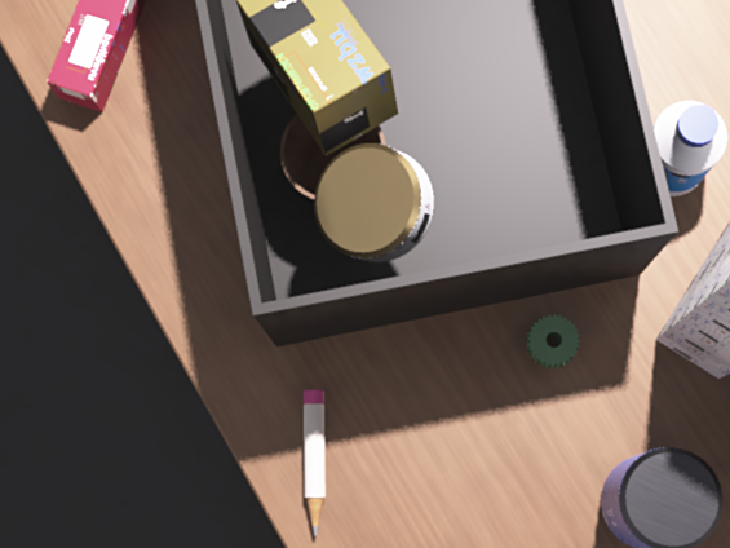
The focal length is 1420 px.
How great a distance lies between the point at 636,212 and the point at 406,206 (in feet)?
0.607

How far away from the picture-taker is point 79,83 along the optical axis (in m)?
1.150

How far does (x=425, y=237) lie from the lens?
1.160 metres

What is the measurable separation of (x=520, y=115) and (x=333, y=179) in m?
0.206

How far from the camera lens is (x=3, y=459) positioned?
2083 millimetres

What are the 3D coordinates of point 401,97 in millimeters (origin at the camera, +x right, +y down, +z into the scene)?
(30, -146, 1182)

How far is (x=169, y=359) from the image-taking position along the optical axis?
210.1cm

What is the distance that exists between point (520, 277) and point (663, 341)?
0.161 metres

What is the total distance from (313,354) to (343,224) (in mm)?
149

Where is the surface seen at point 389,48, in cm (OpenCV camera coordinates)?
(2.1, -18.8, 119.0)

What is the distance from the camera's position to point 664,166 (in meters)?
1.094

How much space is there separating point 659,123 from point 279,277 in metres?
0.325

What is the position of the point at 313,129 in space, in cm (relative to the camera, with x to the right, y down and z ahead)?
(-3.9, -10.8, 106.5)

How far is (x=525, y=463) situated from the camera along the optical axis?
112.7 centimetres

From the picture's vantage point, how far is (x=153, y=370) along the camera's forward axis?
2.099 meters

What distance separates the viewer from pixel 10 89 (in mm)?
2184

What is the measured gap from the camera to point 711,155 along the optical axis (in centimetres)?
107.6
